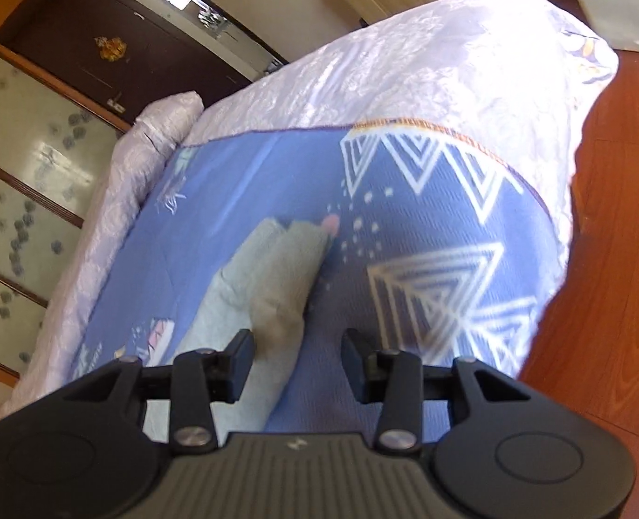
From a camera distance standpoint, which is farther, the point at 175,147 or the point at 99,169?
the point at 99,169

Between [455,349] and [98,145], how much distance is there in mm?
2324

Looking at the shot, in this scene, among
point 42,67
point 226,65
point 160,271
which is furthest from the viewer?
point 226,65

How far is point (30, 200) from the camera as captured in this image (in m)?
1.61

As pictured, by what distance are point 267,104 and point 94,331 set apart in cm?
65.3

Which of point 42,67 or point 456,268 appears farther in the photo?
point 42,67

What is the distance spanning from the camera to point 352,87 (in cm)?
26.0

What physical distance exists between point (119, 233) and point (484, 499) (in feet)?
3.10

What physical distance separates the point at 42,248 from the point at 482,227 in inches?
96.73

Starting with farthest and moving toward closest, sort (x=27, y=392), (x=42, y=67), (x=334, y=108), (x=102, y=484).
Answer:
1. (x=42, y=67)
2. (x=27, y=392)
3. (x=334, y=108)
4. (x=102, y=484)

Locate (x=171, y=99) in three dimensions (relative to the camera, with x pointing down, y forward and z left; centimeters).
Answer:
(-43.9, 81.9, 40.0)

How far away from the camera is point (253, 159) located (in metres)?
0.35

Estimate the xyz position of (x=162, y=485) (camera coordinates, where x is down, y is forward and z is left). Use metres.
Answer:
(0.036, 0.042, 0.024)

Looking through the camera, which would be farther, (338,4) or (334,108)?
(338,4)

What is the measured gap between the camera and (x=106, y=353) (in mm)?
515

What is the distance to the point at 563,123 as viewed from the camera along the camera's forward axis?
0.17 m

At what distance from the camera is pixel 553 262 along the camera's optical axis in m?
0.15

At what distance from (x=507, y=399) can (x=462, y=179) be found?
10.9cm

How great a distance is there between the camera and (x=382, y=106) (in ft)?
0.67

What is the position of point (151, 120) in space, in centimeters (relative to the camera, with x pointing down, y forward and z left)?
(-37.4, 80.3, 44.8)

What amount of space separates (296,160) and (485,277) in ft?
0.61

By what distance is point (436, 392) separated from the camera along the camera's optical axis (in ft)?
0.29

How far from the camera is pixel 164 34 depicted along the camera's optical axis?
76.57 inches
